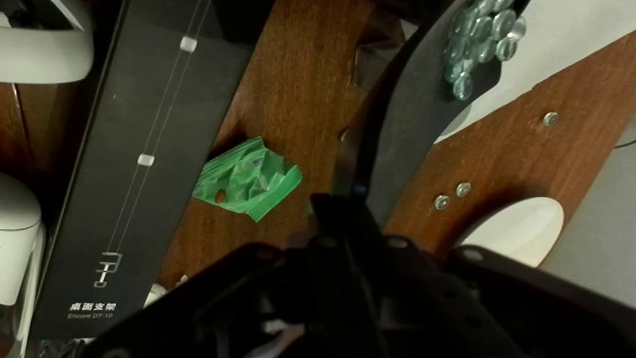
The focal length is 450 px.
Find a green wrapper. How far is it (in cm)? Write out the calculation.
Position in the image: (249, 181)
Edges: (225, 209), (270, 150)
Size in pixels = √((270 - 225)² + (209 - 150)²) = 74 px
Actual size ≈ 6.9 cm
Distance from the camera = focal length · actual size / size in pixels = 450 · 6.9 / 74 = 42.0 cm
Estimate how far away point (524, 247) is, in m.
0.689
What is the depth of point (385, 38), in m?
0.406
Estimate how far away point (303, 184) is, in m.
0.472
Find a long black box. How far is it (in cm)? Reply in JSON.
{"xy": [150, 137], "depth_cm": 30.4}
